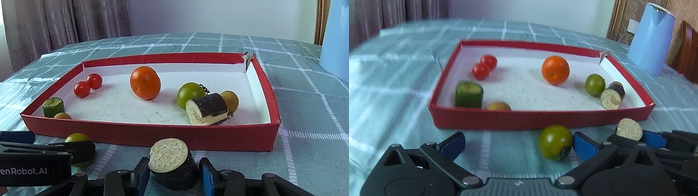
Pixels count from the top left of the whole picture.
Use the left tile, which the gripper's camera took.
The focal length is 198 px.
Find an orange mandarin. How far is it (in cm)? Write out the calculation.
Location: (145, 82)
Edges: (136, 68), (154, 98)
Apparent size = √((154 - 136)² + (98 - 68)²) = 35 px
Actual size ≈ 4.7 cm
Distance from the camera = focal length × actual size / apparent size = 198 × 4.7 / 35 = 26.6 cm
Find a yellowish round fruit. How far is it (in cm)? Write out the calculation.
Location: (230, 100)
Edges: (226, 90), (235, 111)
Apparent size = √((235 - 226)² + (111 - 90)²) = 23 px
Actual size ≈ 2.5 cm
Distance from the camera = focal length × actual size / apparent size = 198 × 2.5 / 23 = 21.5 cm
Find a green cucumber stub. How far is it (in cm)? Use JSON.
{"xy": [53, 107], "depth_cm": 22.9}
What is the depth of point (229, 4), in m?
0.940
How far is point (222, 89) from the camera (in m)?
0.277
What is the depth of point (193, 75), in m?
0.319
